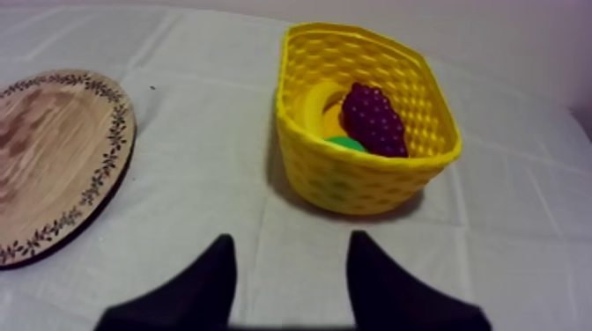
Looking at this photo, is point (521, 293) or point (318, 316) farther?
point (521, 293)

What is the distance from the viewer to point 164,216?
304 millimetres

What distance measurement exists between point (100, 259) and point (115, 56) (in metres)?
0.328

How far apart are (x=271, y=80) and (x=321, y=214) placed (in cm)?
22.0

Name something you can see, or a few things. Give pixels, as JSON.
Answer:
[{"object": "green fruit", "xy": [346, 143]}]

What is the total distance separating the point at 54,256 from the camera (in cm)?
24.8

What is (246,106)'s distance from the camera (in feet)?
1.386

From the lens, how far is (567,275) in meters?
0.342

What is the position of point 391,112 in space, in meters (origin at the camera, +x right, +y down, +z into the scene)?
(0.102, -0.065, 0.397)

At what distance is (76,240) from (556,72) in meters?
0.911

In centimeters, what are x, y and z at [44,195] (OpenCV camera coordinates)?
(-27.1, 3.0, 27.9)

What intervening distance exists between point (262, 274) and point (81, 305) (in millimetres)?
167

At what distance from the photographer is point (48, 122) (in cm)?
34.0

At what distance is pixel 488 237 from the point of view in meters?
0.361

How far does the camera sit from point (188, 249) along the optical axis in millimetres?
288

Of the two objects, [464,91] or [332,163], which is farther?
[464,91]

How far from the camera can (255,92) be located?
44.2 centimetres

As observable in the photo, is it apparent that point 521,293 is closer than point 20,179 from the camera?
No
